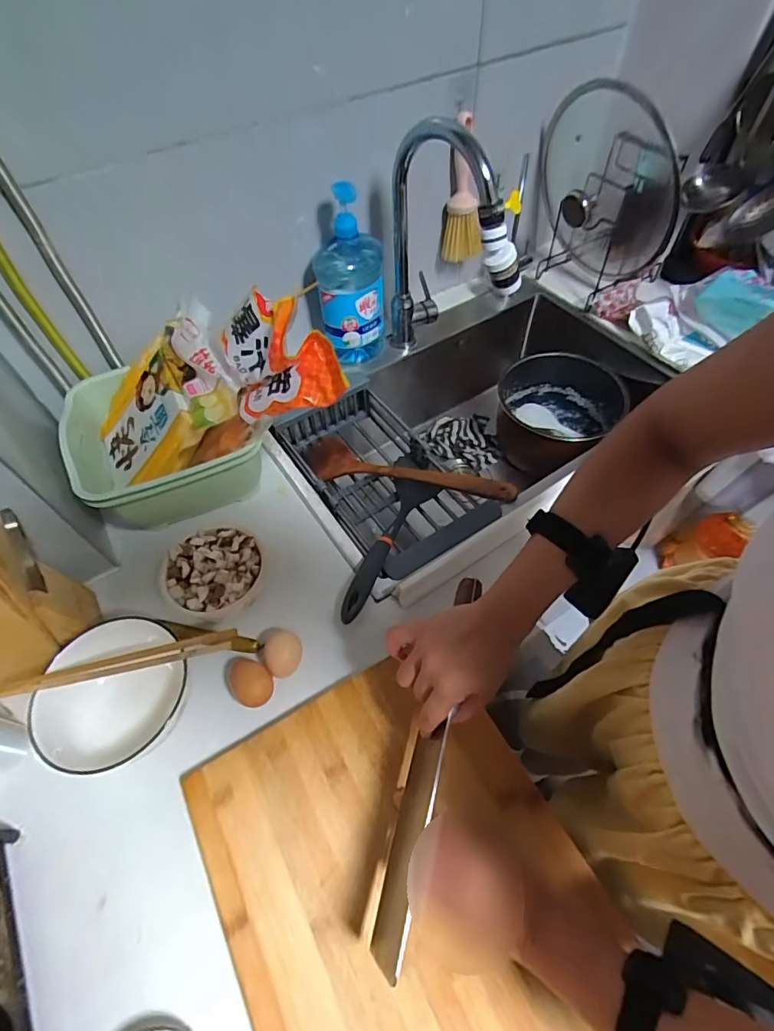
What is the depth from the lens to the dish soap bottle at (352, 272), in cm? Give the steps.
Edge pixels: (345, 181), (350, 365)
Real size parallel to the image plane ~ 29.5 cm
Size in pixels = sqrt((350 - 345)**2 + (365 - 181)**2) = 184 px
Focal length ~ 480 px
Depth = focal length * real size / size in pixels = 480 * 29.5 / 184 = 77.0 cm
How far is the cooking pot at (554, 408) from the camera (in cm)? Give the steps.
Edge pixels: (496, 410), (629, 410)
Real size parallel to the image plane ~ 26.0 cm
Size in pixels = 629 - 496 = 133 px
Depth = focal length * real size / size in pixels = 480 * 26.0 / 133 = 93.8 cm
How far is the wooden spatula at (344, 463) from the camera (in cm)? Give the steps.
Edge pixels: (307, 461), (514, 485)
Real size parallel to the image plane ~ 33.5 cm
Size in pixels = sqrt((514 - 307)**2 + (485 - 461)**2) = 208 px
Depth = focal length * real size / size in pixels = 480 * 33.5 / 208 = 77.3 cm
